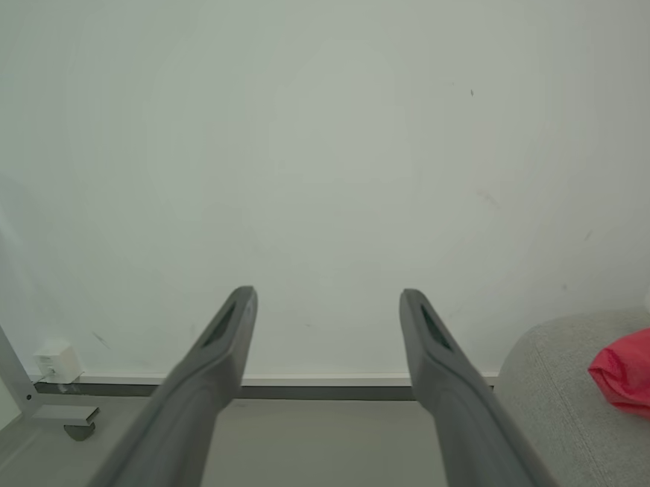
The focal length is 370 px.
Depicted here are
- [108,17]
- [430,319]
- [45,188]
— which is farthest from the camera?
[45,188]

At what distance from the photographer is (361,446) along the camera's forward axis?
0.645 m

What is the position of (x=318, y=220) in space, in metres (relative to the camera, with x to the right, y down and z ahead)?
(-0.011, -0.040, 0.636)

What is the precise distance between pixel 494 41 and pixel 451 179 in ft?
0.655

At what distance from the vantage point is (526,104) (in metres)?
0.515

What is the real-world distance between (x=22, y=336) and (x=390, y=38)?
1053 mm

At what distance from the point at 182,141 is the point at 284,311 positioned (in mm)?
364

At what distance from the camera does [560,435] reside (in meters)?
0.293

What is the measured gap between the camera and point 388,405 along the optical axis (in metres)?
0.723

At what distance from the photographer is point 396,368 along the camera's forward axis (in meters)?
0.719

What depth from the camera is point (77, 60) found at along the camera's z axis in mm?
607

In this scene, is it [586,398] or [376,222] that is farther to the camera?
[376,222]

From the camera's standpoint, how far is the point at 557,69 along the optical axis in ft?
1.611

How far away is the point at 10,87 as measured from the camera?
647mm

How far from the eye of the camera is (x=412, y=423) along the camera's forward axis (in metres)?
0.674

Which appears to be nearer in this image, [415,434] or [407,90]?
[407,90]

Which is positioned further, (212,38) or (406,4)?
(212,38)

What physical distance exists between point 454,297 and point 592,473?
1.314 feet

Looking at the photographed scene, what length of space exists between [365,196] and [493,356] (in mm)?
391

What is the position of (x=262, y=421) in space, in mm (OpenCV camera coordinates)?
(-129, 371, 744)

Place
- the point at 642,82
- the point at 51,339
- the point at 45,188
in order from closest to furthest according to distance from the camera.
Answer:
the point at 642,82 → the point at 45,188 → the point at 51,339

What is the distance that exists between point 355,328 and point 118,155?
548 millimetres

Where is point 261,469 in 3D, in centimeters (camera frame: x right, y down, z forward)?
(-11.4, 40.6, 63.8)
